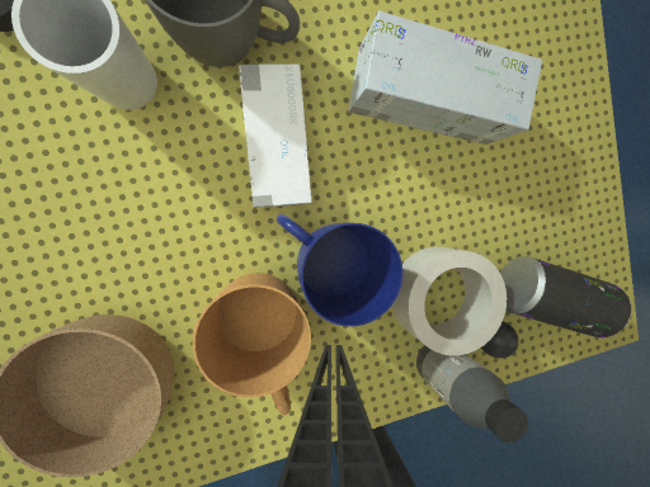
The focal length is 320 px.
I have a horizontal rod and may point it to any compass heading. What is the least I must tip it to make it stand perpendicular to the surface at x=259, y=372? 3°
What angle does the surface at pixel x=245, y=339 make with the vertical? 90°
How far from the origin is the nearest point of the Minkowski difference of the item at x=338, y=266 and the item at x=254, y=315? 0.7 centimeters
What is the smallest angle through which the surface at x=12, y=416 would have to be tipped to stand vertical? 1°
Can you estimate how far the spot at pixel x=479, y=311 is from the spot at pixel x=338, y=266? 16.2 centimeters
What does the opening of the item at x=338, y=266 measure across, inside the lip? 8.4 centimeters
